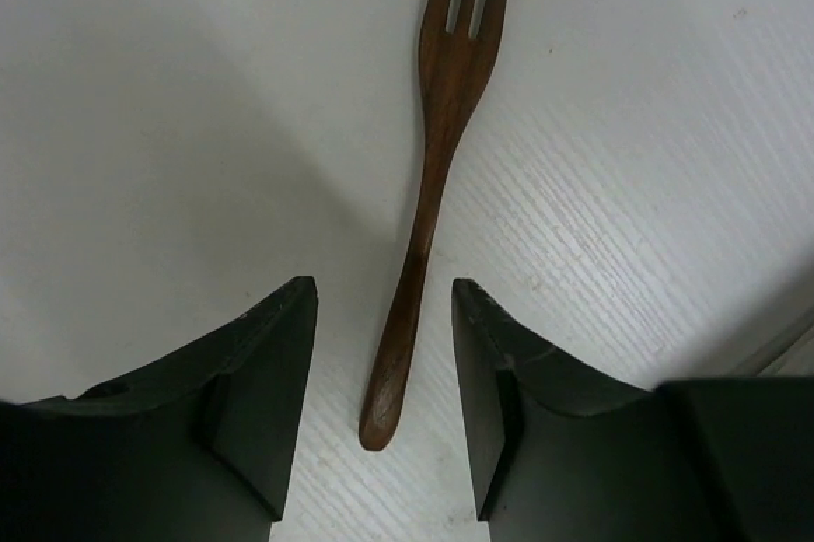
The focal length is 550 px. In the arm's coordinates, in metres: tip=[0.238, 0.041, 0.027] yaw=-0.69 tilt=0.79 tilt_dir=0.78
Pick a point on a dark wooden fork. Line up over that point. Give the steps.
Dark wooden fork: at (432, 164)
Going straight down, the gripper lands at: (387, 273)
Gap right in the picture ≈ 0.013 m
Gap up in the picture ≈ 0.033 m
Picture right, in the arm's axes = (cos(yaw), sin(yaw)) = (cos(-0.69), sin(-0.69)) = (0.771, -0.637)
Picture up, in the arm's axes = (-sin(yaw), cos(yaw)) = (0.637, 0.771)
Move = gap right × picture right + gap up × picture up = 0.013 × (0.771, -0.637) + 0.033 × (0.637, 0.771) = (0.031, 0.017) m
New position = tip + move = (0.238, 0.041) + (0.031, 0.017) = (0.269, 0.058) m
Length of the move = √(0.031² + 0.017²) = 0.035 m
Lined up before moving (within 0.02 m)? 0.035 ≥ 0.02, so no
